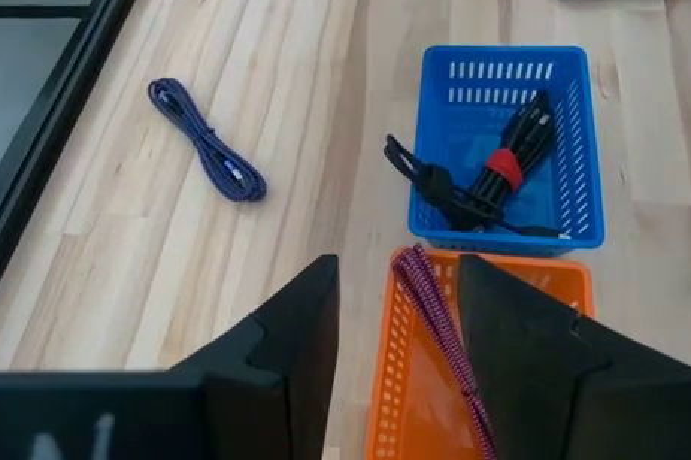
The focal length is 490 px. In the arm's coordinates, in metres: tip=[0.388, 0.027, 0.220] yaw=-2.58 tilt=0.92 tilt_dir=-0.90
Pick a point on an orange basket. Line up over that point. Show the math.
Orange basket: pixel (418, 424)
Spot straight below the gripper: (427, 418)
Error right in the image ≈ -0.005 m
Error up in the image ≈ -0.004 m
Image right, in the arm's axes = (cos(yaw), sin(yaw)) = (cos(-2.58), sin(-2.58)) = (-0.846, -0.533)
Image up, in the arm's axes = (-sin(yaw), cos(yaw)) = (0.533, -0.846)
Move = error right · image right + error up · image up = -0.005 · (-0.846, -0.533) + (-0.004) · (0.533, -0.846) = (0.002, 0.006) m
Target = tip + move = (0.388, 0.027) + (0.002, 0.006) = (0.390, 0.033) m
Distance to move = √(0.002² + 0.006²) = 0.006 m
Already lined up (within 0.02 m)? 0.006 < 0.02, so yes
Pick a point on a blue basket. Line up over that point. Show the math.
Blue basket: pixel (484, 79)
Spot straight below the gripper: (427, 418)
Error right in the image ≈ 0.063 m
Error up in the image ≈ 0.236 m
Image right, in the arm's axes = (cos(yaw), sin(yaw)) = (cos(-2.58), sin(-2.58)) = (-0.846, -0.533)
Image up, in the arm's axes = (-sin(yaw), cos(yaw)) = (0.533, -0.846)
Move = error right · image right + error up · image up = 0.063 · (-0.846, -0.533) + 0.236 · (0.533, -0.846) = (0.072, -0.233) m
Target = tip + move = (0.388, 0.027) + (0.072, -0.233) = (0.460, -0.206) m
Distance to move = √(0.072² + (-0.233)²) = 0.244 m
Already lined up (within 0.02 m)? 0.244 ≥ 0.02, so no
